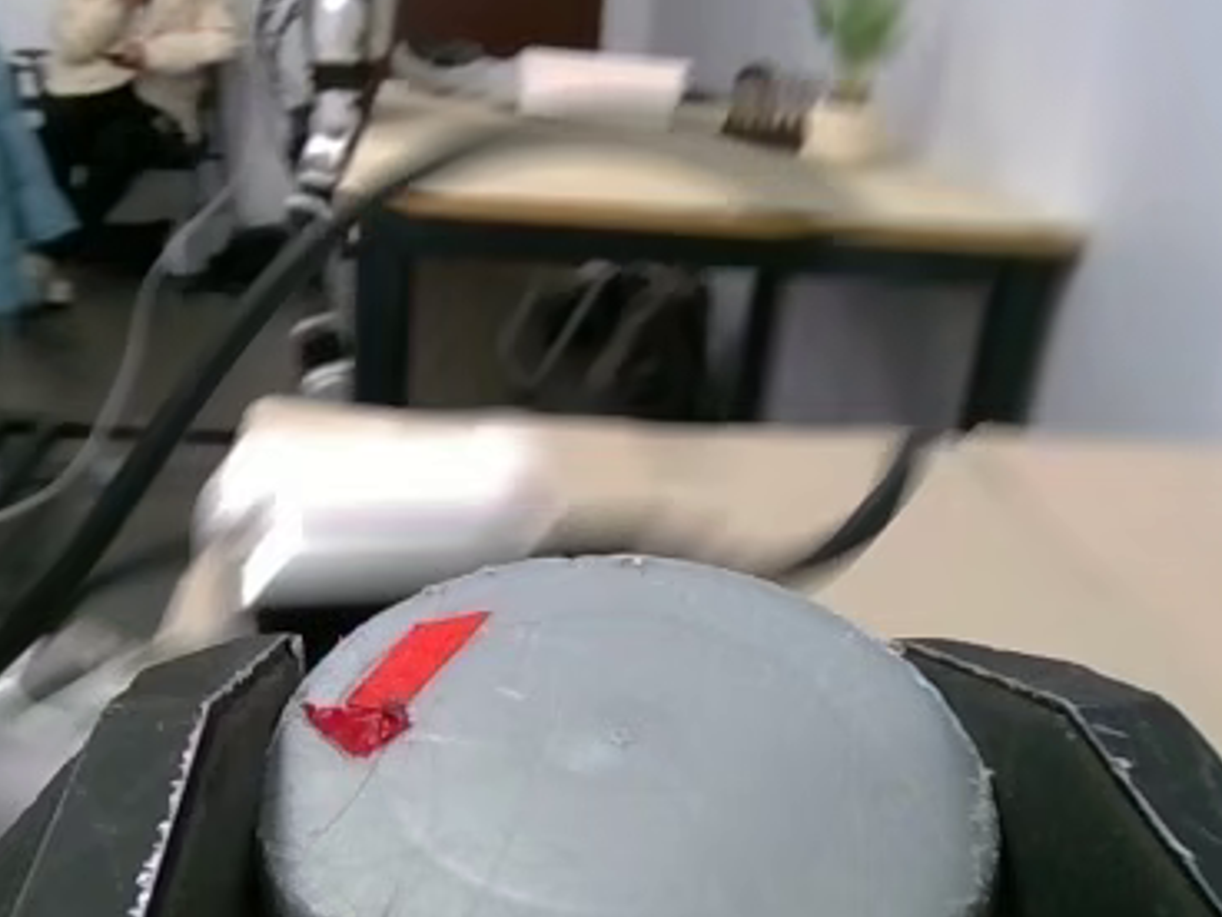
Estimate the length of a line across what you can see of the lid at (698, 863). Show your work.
Physical span ≈ 4.4 cm
Endpoints: (267, 863), (994, 863)
Apparent span = 994 − 267 = 727 px
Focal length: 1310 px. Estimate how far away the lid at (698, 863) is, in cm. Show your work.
Distance = focal length × physical span / apparent span = 1310 × 4.4 / 727 = 7.9 cm
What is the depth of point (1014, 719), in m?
0.09
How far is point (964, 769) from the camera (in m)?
0.09
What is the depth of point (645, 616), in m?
0.10
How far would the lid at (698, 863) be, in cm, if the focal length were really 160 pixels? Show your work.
Distance = focal length × physical span / apparent span = 160 × 4.4 / 727 = 1.0 cm
